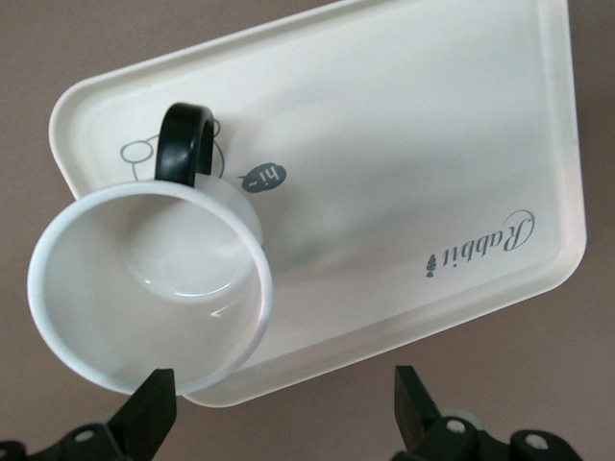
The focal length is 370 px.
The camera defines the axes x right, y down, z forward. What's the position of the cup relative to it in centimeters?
(-10.1, 3.4, 23.3)
